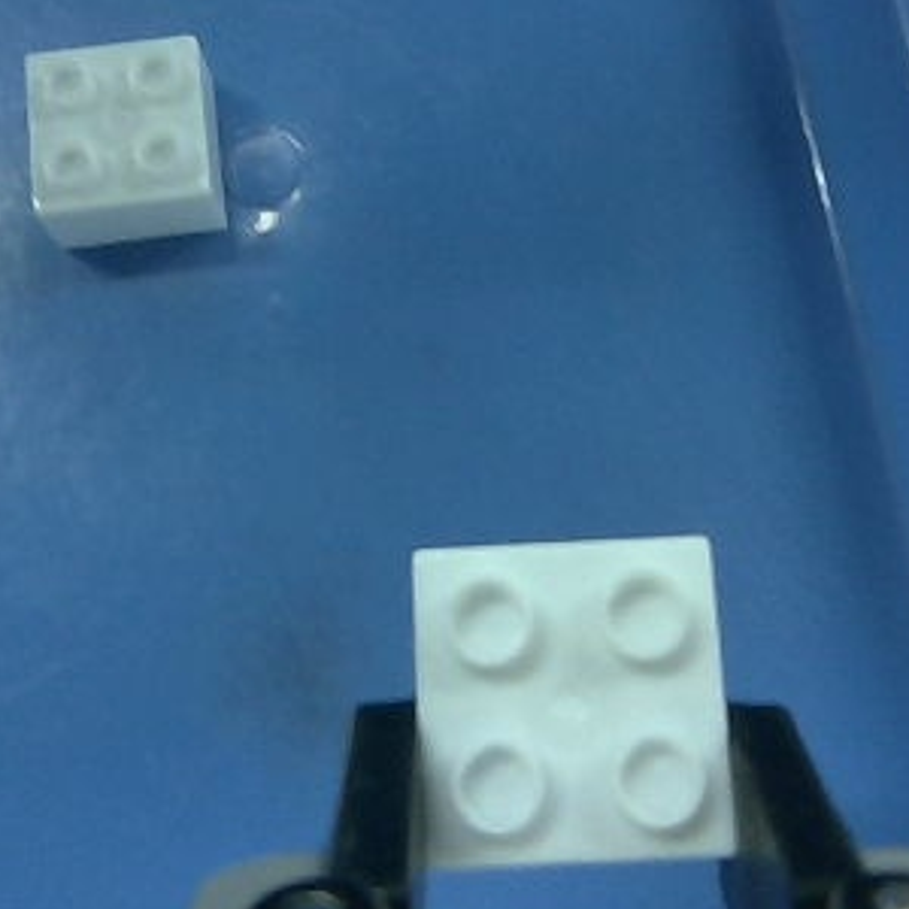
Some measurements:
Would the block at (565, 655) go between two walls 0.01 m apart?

No

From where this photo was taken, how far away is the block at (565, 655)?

Approximately 144 mm

